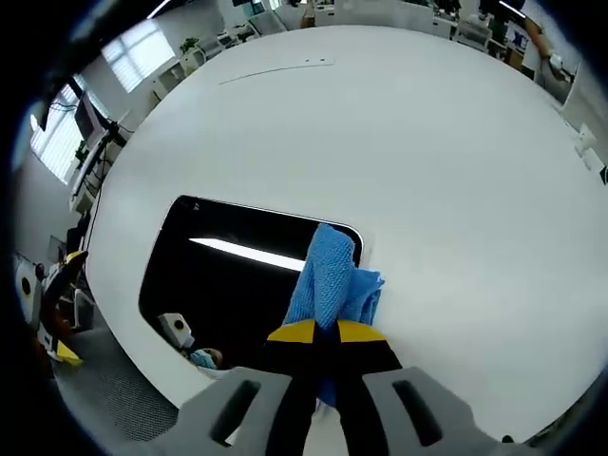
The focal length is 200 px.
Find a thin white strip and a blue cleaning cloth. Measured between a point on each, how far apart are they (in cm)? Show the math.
Thin white strip: pixel (283, 261), depth ~ 15.0 cm
Blue cleaning cloth: pixel (332, 292), depth ~ 9.6 cm
Difference across the image ~ 3.4 cm
Depth difference = 15.0 - 9.6 = 5.4 cm
Total distance = sqrt(difference across the image**2 + depth difference**2) = sqrt(3.4**2 + 5.4**2) = 6.4 cm
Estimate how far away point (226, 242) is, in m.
0.166
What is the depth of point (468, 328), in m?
0.108
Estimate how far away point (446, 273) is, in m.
0.129
